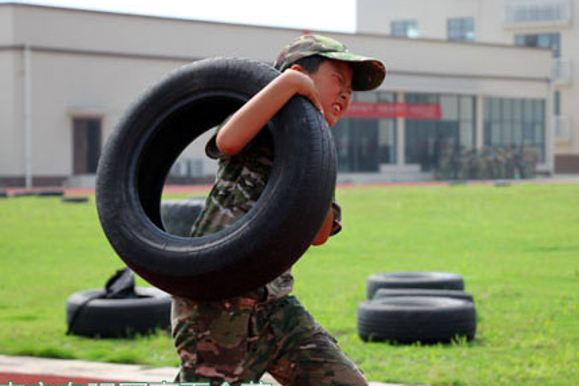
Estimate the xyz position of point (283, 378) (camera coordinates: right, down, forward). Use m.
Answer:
(-0.02, 0.68, 4.06)

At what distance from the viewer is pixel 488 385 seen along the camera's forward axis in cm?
801

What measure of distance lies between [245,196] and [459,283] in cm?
813

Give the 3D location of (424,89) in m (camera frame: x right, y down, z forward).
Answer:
(6.67, -5.15, 54.23)

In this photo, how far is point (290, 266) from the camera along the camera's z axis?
12.5 ft

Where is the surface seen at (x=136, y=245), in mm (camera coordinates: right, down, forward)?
(-543, 187, 3900)

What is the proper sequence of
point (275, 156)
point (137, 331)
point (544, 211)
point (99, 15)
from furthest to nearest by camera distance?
1. point (99, 15)
2. point (544, 211)
3. point (137, 331)
4. point (275, 156)

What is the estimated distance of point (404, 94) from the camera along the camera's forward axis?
177 ft

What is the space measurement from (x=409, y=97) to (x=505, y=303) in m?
42.6

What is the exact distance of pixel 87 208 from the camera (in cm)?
2817

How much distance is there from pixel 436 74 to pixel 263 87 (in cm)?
5183

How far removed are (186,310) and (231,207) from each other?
39 centimetres

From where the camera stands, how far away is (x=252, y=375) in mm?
3864

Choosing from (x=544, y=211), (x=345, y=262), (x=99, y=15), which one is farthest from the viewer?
(x=99, y=15)

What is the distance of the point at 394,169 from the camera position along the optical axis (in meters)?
53.6

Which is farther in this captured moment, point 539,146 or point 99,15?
point 539,146

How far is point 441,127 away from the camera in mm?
55870

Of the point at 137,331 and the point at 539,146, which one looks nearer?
the point at 137,331

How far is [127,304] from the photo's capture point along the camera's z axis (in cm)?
1027

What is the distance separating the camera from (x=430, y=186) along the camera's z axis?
40727 millimetres

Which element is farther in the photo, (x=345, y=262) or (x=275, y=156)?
(x=345, y=262)

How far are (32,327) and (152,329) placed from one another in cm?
141

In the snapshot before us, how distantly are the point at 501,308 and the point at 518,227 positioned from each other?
39.5ft
